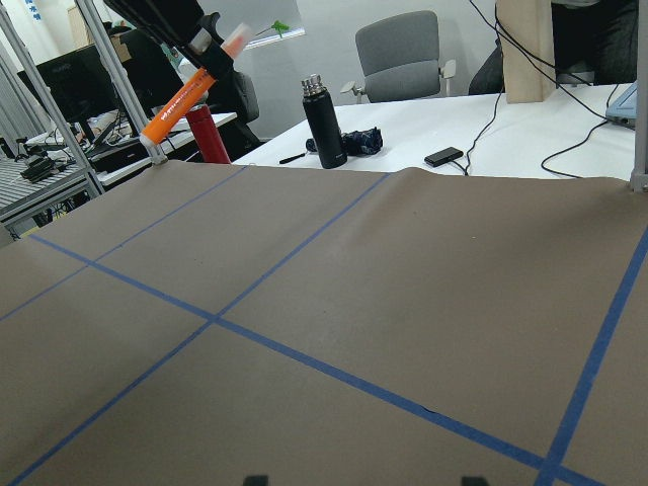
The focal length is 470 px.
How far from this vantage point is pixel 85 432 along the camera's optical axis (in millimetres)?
477

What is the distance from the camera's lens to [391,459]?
0.353 m

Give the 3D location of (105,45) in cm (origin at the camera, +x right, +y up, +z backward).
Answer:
(-54.3, 48.8, -115.8)

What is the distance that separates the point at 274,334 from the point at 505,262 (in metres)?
0.267

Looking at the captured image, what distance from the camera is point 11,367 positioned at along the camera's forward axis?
0.628 metres

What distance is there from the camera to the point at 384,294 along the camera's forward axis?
1.730 feet

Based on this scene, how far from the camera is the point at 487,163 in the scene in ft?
3.200

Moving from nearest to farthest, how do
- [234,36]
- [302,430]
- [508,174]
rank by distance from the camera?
[234,36]
[302,430]
[508,174]

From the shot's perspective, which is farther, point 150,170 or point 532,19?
point 150,170

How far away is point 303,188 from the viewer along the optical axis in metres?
0.866

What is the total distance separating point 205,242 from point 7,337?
1.068ft

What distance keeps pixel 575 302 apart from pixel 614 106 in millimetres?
719

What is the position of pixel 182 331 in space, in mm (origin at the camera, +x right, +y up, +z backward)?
(-176, -113, -582)

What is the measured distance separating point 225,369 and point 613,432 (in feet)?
1.155

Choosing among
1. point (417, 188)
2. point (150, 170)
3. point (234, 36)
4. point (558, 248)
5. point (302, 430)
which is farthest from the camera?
point (150, 170)

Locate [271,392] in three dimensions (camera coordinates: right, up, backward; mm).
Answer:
(-50, -145, -449)

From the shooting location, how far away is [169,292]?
0.679 meters

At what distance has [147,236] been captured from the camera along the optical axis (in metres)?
0.892

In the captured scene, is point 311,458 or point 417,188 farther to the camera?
point 417,188

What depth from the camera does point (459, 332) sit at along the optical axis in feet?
1.455

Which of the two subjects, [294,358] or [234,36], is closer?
[234,36]

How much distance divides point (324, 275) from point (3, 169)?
2288 millimetres

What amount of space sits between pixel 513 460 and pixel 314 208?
1.705ft
